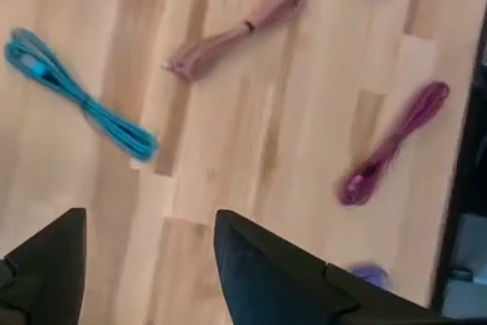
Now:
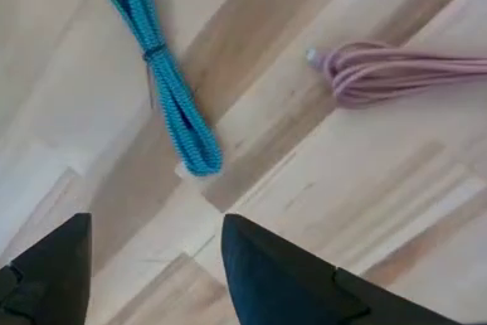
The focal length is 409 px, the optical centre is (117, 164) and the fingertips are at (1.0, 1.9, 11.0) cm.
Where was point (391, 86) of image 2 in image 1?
[210, 57]
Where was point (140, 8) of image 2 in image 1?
[67, 81]
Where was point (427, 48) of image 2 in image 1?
[214, 31]
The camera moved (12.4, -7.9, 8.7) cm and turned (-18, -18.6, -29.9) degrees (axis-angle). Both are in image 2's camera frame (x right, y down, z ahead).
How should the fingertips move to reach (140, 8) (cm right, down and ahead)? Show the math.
In image 1: (67, 81)
Lens distortion: small
With the camera's turn undone = (67, 81) rotated by (18, 18.6, 29.9) degrees = (292, -47)
Disparity in x = 292 - 140 = 152 px
Pixels from centre = 292 - 117 = 175 px
Depth = (focal length × move right - pixels from centre × move ahead) / disparity = (409 × 12.4 - 175 × 8.7) / 152 = (5071.6 - 1522.5) / 152 = 3549.1 / 152 = 23.3 cm
Right of the camera = (x - centre x) × depth / focal length = (140 - 117) × 23.3 / 409 = 1.3 cm
Down from the camera = (y - centre y) × depth / focal length = (8 - 164) × 23.3 / 409 = -8.9 cm
Offset = (right, down, depth) - fingertips = (1.3, -8.9, 23.3) - (1.0, 1.9, 11.0) = (0.3, -10.8, 12.3) cm
Between the fingers? no
